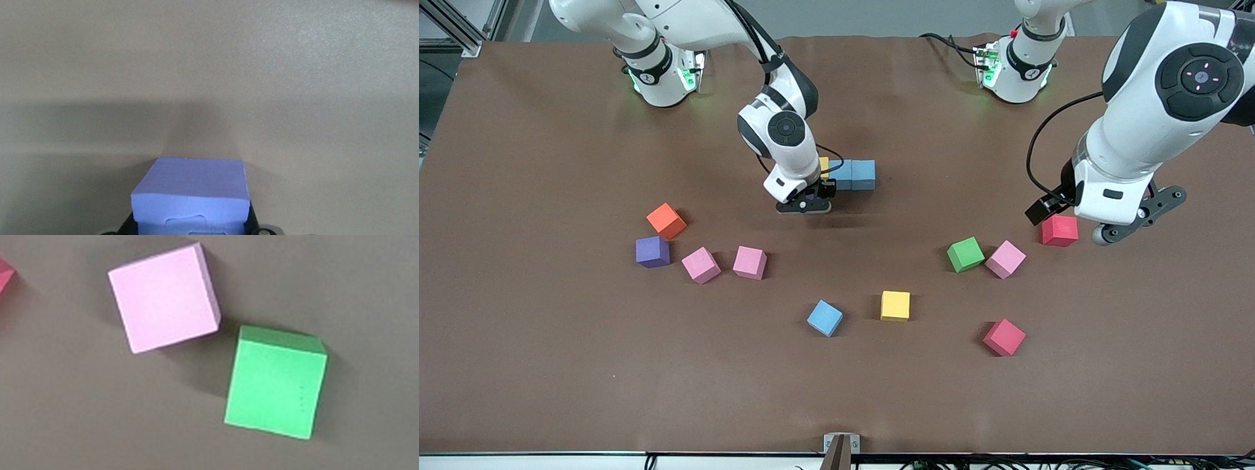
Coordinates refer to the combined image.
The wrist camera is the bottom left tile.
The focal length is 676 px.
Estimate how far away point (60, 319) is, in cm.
54.4
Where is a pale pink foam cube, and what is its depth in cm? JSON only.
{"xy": [164, 298], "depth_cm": 46.4}
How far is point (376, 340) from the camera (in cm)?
50.6
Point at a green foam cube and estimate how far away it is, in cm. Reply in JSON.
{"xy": [277, 380], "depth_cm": 46.2}
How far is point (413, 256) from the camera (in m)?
0.492
